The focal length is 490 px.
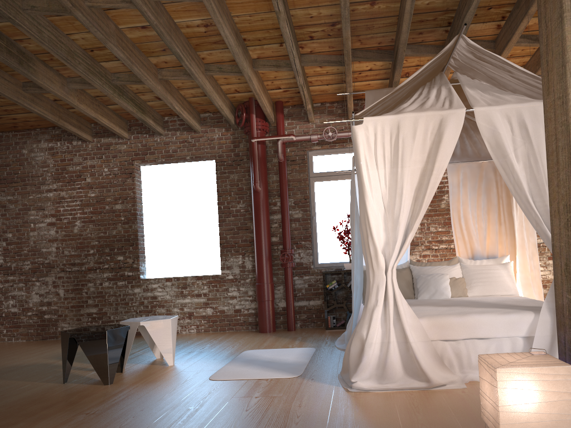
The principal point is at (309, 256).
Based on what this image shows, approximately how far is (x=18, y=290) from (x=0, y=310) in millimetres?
429

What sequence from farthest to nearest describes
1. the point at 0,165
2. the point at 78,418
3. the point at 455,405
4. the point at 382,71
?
1. the point at 0,165
2. the point at 382,71
3. the point at 78,418
4. the point at 455,405

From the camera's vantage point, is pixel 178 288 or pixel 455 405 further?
pixel 178 288

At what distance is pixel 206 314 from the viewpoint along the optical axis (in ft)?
24.8

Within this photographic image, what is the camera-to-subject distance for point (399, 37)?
5.12 metres

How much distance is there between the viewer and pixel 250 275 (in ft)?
24.6

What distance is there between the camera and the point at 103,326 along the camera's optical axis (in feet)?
15.7

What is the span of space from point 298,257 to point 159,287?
7.25ft

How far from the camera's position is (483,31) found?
551 centimetres

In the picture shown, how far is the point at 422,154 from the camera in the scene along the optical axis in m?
3.82

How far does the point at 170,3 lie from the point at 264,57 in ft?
4.65

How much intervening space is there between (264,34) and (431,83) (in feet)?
6.66

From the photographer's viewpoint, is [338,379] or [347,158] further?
[347,158]

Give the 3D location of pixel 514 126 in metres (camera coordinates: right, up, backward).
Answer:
(1.55, 0.99, -3.73)

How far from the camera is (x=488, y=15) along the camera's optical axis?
5.18 metres

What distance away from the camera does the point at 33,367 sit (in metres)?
5.48

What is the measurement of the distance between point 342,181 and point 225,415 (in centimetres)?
482

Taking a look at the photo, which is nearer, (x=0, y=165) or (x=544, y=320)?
(x=544, y=320)

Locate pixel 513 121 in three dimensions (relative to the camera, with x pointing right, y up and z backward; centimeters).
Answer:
(154, 103, -373)

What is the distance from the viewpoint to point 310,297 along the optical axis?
740 centimetres

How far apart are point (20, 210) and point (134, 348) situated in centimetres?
333

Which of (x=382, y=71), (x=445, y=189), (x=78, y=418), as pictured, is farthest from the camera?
(x=445, y=189)

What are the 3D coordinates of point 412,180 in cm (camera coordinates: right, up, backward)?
(79, 59, -380)
